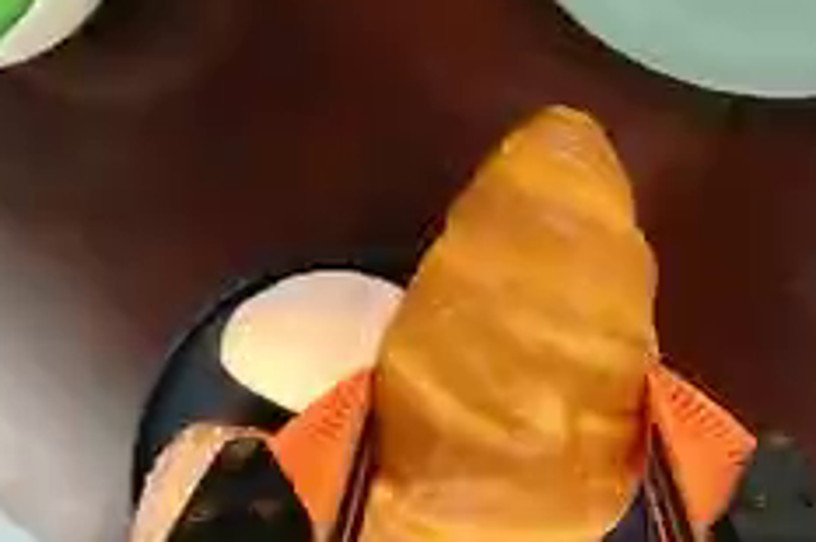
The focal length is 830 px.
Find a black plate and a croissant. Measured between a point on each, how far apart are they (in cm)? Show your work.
Black plate: at (190, 389), depth: about 40.9 cm
Croissant: at (520, 344), depth: about 17.3 cm
Offset in the image plane: about 16.3 cm
Depth offset = 40.9 - 17.3 = 23.6 cm
Total distance = sqrt(offset in the image plane^2 + depth offset^2) = sqrt(16.3^2 + 23.6^2) = 28.7 cm
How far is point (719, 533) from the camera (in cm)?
13.6
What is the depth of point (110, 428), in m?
0.436
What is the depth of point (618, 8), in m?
0.346
